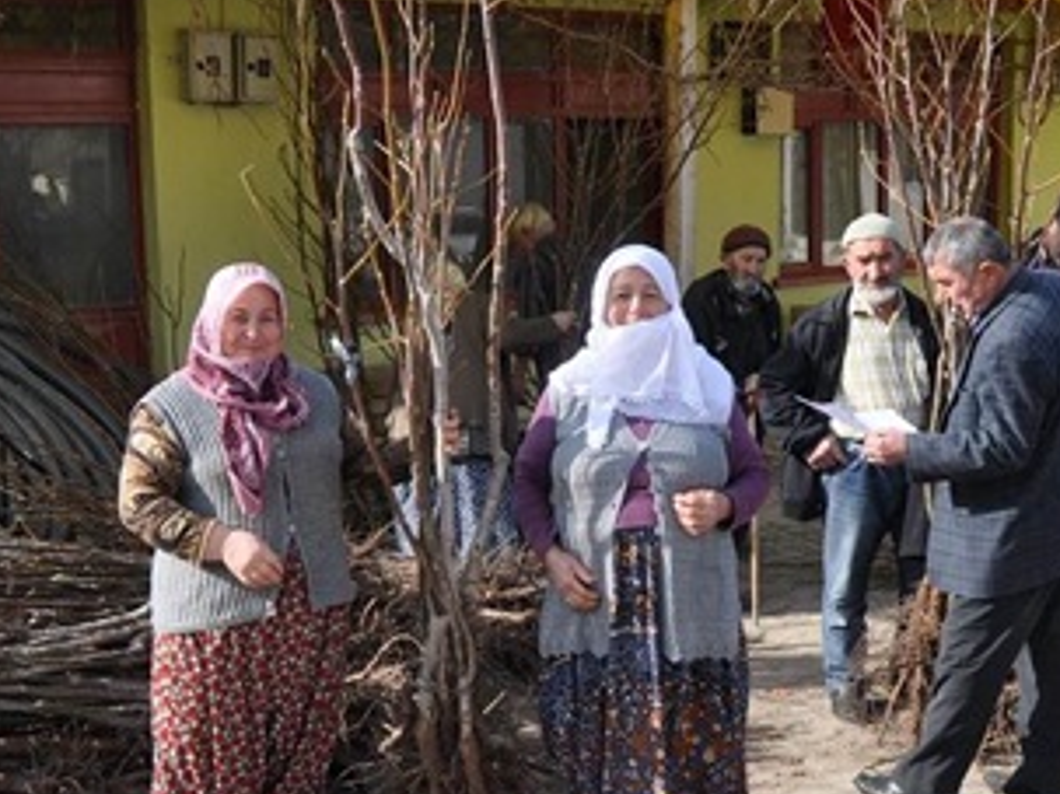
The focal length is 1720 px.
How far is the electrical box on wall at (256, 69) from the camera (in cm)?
826.6
